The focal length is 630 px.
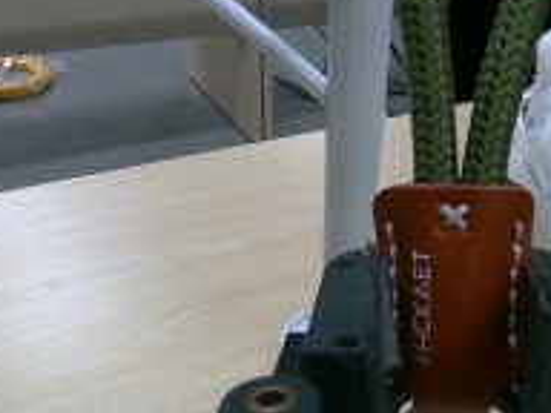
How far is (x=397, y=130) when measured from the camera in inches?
19.67

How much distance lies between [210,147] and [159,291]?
1464 mm

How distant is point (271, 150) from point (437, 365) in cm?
38.5

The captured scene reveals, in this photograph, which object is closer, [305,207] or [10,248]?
[10,248]

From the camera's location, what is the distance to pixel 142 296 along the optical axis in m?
0.340

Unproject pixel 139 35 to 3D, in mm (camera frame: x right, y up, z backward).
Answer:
(-284, 368, -1477)

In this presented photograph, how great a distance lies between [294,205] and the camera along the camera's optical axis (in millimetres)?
411

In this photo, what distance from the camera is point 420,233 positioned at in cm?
9.3

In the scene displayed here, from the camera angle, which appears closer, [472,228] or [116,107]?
[472,228]

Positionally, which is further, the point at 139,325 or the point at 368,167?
the point at 139,325

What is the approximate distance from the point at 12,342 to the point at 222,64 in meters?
1.740

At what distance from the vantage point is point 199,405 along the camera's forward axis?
0.277 meters

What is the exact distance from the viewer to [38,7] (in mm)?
1394

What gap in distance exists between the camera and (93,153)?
1735 mm

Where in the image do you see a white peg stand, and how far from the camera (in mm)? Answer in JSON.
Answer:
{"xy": [360, 70], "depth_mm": 201}

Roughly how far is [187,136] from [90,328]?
1543mm

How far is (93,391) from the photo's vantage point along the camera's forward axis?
0.942ft

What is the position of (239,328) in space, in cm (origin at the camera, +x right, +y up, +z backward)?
(-1.7, -6.1, -31.6)
